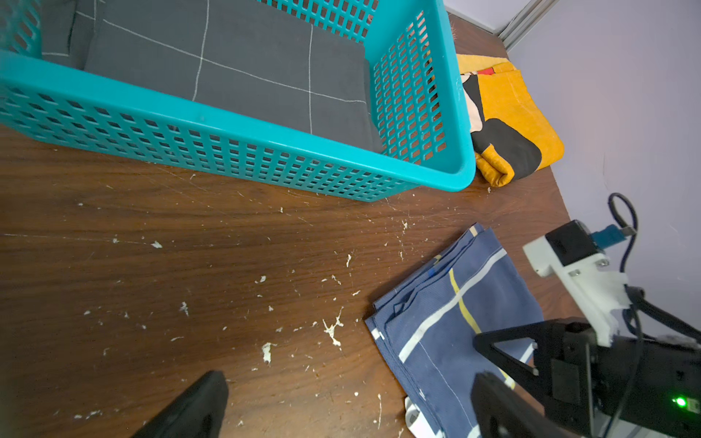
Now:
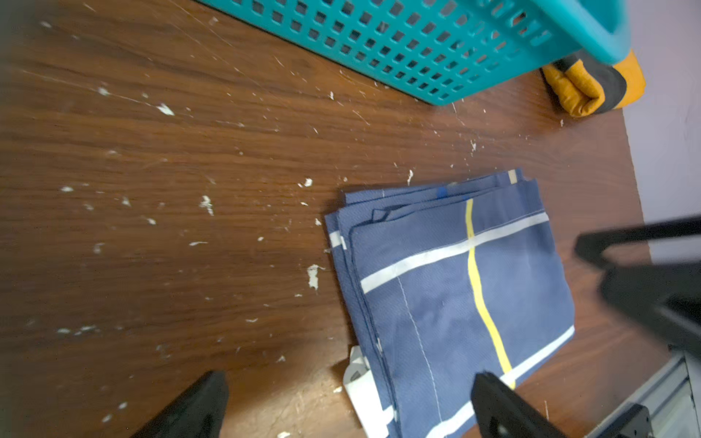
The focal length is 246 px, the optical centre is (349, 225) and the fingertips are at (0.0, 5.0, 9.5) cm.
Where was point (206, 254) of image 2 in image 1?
[183, 346]
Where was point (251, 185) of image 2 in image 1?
[217, 288]
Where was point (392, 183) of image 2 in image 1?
[334, 268]
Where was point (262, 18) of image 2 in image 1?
[225, 170]
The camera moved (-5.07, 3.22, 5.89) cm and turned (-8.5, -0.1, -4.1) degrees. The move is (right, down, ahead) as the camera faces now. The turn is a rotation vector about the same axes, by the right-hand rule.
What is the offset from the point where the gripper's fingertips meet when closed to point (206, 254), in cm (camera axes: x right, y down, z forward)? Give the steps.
Match in image 1: (183, 346)
Lens distortion: small, but non-square pixels can throw off triangulation
Estimated depth ≈ 12.9 cm
Right of the camera = (x - centre x) * depth / focal length = (206 - 349) * 12.9 / 246 = -7.5 cm
Down from the camera = (y - centre y) * depth / focal length = (254 - 225) * 12.9 / 246 = 1.5 cm
Offset = (right, down, depth) - fingertips = (-7.5, 1.5, 12.9) - (0.0, 5.0, 9.5) = (-7.5, -3.5, 3.4) cm
Between the fingers? no
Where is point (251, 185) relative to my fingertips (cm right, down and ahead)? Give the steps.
Match in image 1: (217, 288)
Lens distortion: small, but non-square pixels can throw off triangulation
Estimated depth ≈ 14.3 cm
Right of the camera = (x - centre x) * depth / focal length = (251 - 349) * 14.3 / 246 = -5.7 cm
Down from the camera = (y - centre y) * depth / focal length = (185 - 225) * 14.3 / 246 = -2.3 cm
Offset = (right, down, depth) - fingertips = (-5.7, -2.3, 14.3) - (0.0, 5.0, 9.5) = (-5.7, -7.3, 4.8) cm
Between the fingers? no
